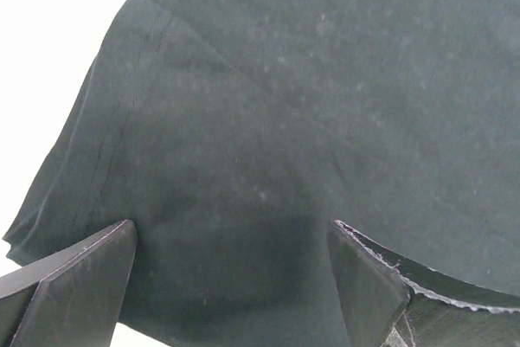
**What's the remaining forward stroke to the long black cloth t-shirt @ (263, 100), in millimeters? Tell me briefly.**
Still 53 millimeters.

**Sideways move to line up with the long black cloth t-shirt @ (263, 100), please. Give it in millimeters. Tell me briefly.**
About 16 millimeters right, I think.

